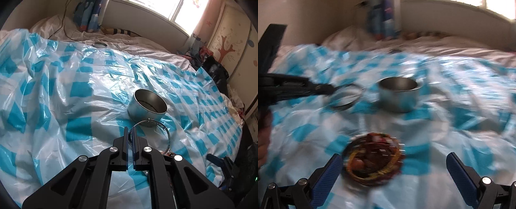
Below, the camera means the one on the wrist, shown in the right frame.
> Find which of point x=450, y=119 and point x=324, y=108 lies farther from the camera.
I'd go with point x=324, y=108.
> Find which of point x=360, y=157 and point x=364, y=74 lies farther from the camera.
I'd go with point x=364, y=74.
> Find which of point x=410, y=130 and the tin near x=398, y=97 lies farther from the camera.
I'd go with the tin near x=398, y=97.
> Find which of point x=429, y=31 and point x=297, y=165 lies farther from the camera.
I'd go with point x=429, y=31.
